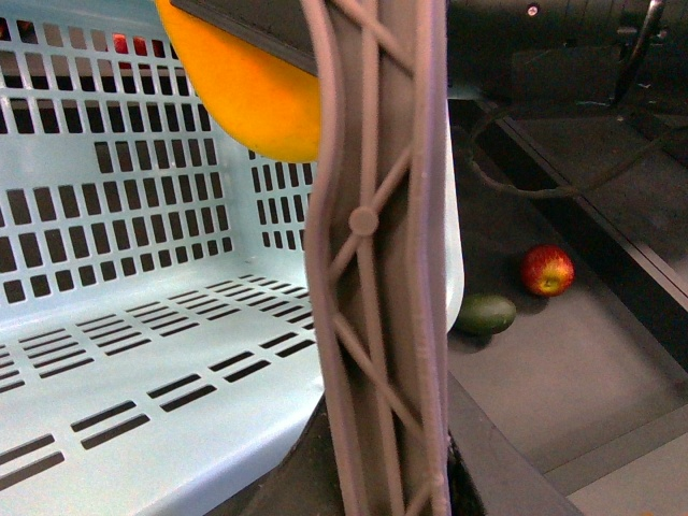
So how far is the red apple at (547, 270) from pixel (22, 460)? [cm] Tell me briefly.
Answer: About 68.8 centimetres, straight-line.
I want to know how far the green fruit at (486, 314) is from the camera. [cm] Tell me briefly.
Answer: About 60.8 centimetres.
What depth does the camera see the red apple at (547, 270) at? [cm] Tell me briefly.
Answer: 67.9 centimetres from the camera.
In this picture, how far from the camera is pixel (57, 261)? [cm] Answer in a sentence.
Answer: That's 30.5 centimetres.
What depth would a depth sensor at the camera report for pixel (22, 460)? [cm] Tell me briefly.
Answer: Maybe 15.7 centimetres.
